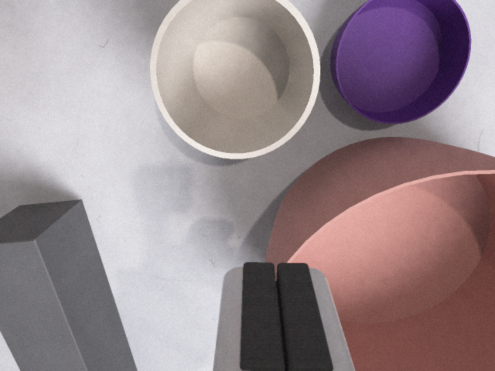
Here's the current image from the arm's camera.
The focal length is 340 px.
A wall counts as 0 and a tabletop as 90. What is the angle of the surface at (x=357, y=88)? around 90 degrees
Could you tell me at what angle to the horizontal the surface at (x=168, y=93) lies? around 89 degrees
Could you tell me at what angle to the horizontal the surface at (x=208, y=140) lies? around 89 degrees
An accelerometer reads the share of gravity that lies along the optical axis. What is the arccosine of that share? around 22 degrees
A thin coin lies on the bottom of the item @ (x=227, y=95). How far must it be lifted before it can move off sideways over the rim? around 0.07 m
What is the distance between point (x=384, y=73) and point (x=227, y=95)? around 0.11 m
